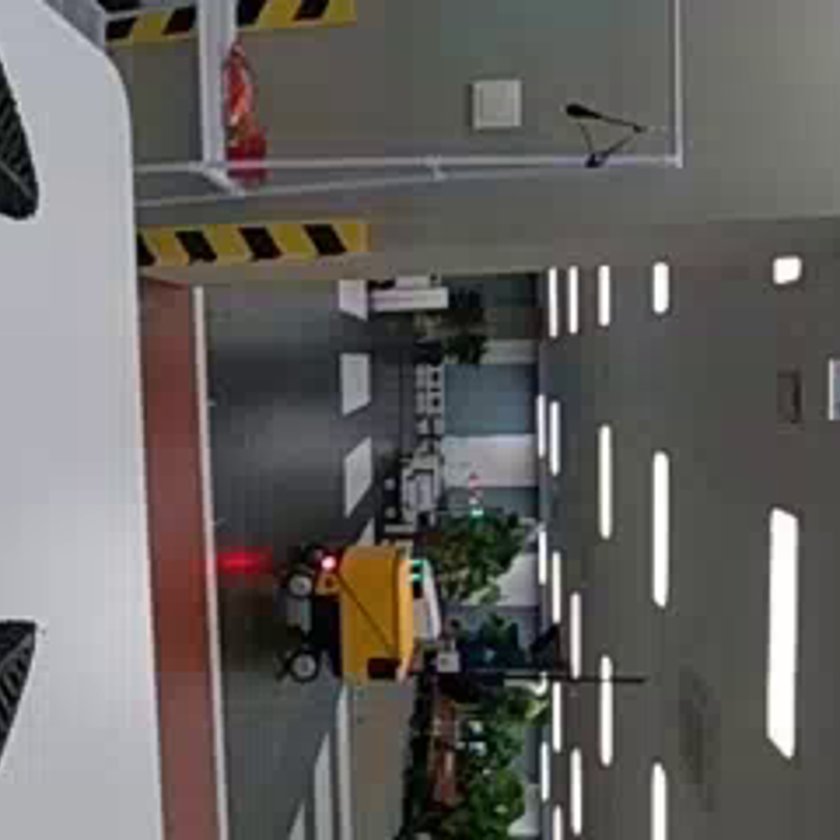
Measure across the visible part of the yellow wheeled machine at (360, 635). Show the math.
Real size ≈ 79.3 cm
Endpoints: (360, 547), (360, 684)
Size in the image = 684 − 547 = 137 px
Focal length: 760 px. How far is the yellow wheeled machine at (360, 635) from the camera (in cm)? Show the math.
Distance = focal length × real size ÷ size in the image = 760 × 79.3 ÷ 137 = 439.9 cm
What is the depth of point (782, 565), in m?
3.895
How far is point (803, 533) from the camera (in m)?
3.693
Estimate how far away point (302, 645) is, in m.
4.914
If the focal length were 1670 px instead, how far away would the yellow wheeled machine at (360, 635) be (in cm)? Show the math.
Distance = focal length × real size ÷ size in the image = 1670 × 79.3 ÷ 137 = 966.6 cm
